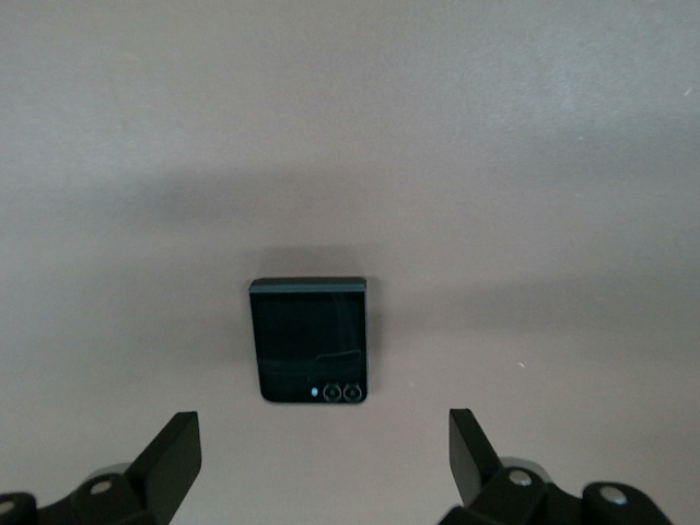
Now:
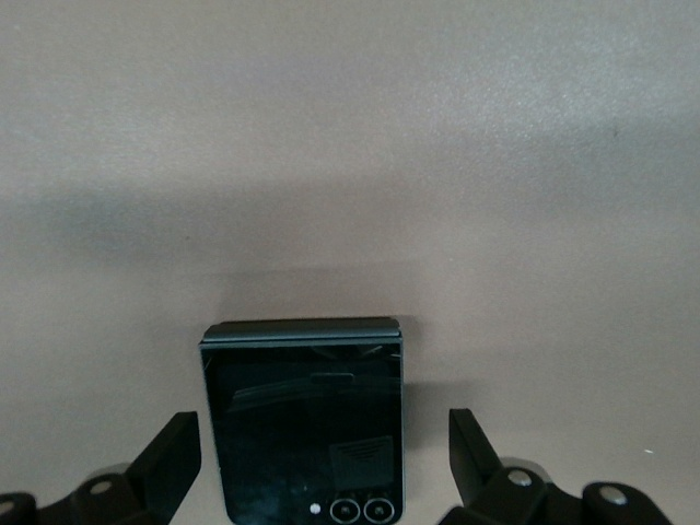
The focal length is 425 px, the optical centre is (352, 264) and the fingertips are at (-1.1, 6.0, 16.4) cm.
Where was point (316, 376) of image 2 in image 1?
[316, 310]
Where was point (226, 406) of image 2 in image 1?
[264, 326]
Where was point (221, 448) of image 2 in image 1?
[259, 353]
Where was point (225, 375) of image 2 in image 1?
[263, 308]
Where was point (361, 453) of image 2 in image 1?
[342, 359]
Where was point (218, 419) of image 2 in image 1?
[258, 335]
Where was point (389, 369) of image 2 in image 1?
[358, 306]
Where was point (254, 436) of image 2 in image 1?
[279, 346]
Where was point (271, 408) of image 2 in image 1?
[290, 329]
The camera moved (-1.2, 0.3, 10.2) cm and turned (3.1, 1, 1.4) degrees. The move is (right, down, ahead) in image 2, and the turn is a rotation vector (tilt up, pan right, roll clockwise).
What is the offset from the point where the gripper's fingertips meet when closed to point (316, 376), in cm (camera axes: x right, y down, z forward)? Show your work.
In image 1: (316, 310)
Lens distortion: small
Without the rotation = (316, 310) rotated by (-3.1, -1, -1.4) degrees = (310, 334)
Parallax in y = 334 - 376 = -42 px
Pixels from centre = 334 - 264 = 70 px
Depth = (focal length × move down - pixels from centre × move ahead) / parallax = (425 × 0.3 - 70 × 10.2) / (-42) = (127.5 - 714) / (-42) = -586.5 / (-42) = 14.0 cm
Right of the camera = (x - centre x) × depth / focal length = (316 - 352) × 14.0 / 425 = -1.2 cm
Down from the camera = (y - centre y) × depth / focal length = (376 - 264) × 14.0 / 425 = 3.7 cm
From the fingertips = (right, down, depth) - fingertips = (-1.2, 3.7, 14.0) - (-1.1, 6.0, 16.4) = (-0.1, -2.3, -2.4) cm
Would closing now pinch that exact spot? no
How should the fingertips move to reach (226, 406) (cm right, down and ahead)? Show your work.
In image 1: (264, 326)
Lens distortion: small
Without the rotation = (264, 326) rotated by (-3.1, -1, -1.4) degrees = (257, 352)
Parallax in y = 352 - 406 = -54 px
Pixels from centre = 352 - 264 = 88 px
Depth = (focal length × move down - pixels from centre × move ahead) / parallax = (425 × 0.3 - 88 × 10.2) / (-54) = (127.5 - 897.6) / (-54) = -770.1 / (-54) = 14.3 cm
Right of the camera = (x - centre x) × depth / focal length = (226 - 352) × 14.3 / 425 = -4.2 cm
Down from the camera = (y - centre y) × depth / focal length = (406 - 264) × 14.3 / 425 = 4.8 cm
From the fingertips = (right, down, depth) - fingertips = (-4.2, 4.8, 14.3) - (-1.1, 6.0, 16.4) = (-3.1, -1.2, -2.1) cm
Would closing now pinch that exact spot? maybe
